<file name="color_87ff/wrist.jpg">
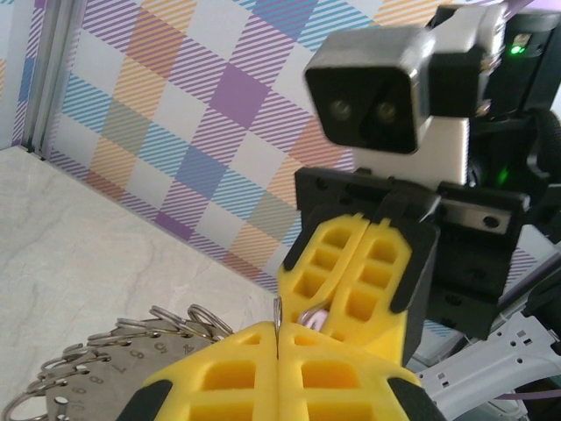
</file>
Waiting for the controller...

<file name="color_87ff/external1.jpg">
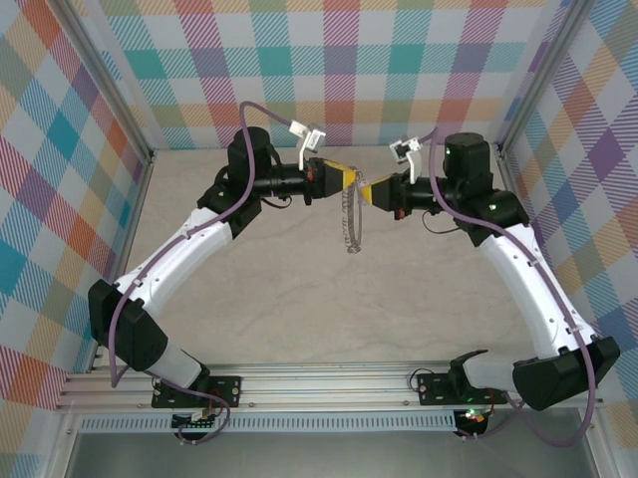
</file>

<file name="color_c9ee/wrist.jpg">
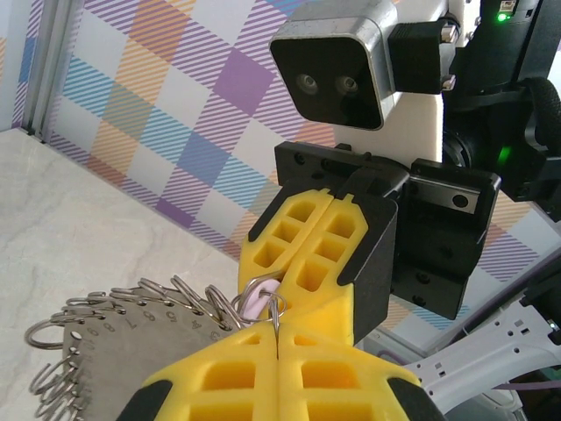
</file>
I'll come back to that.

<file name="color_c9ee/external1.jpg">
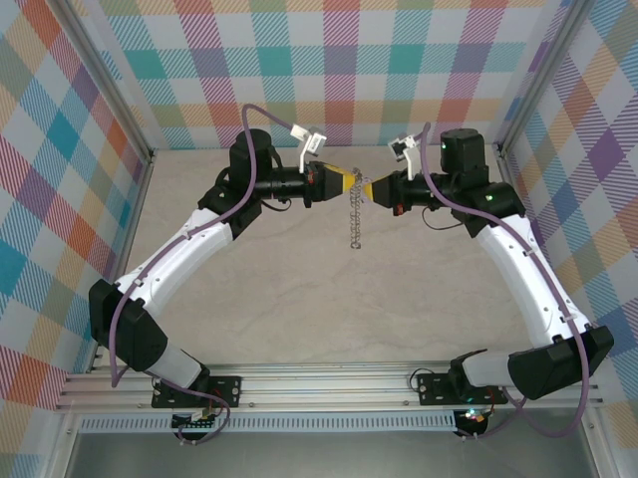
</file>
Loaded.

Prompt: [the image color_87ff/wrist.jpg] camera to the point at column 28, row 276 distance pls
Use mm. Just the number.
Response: 480

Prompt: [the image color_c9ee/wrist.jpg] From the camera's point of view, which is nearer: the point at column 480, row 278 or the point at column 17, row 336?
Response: point at column 17, row 336

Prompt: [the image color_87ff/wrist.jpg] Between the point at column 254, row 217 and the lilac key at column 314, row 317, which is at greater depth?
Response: point at column 254, row 217

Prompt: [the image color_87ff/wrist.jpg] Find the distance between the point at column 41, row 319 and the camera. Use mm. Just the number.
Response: 445

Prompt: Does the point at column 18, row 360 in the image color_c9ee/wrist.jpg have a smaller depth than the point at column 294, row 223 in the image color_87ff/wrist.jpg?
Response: Yes.

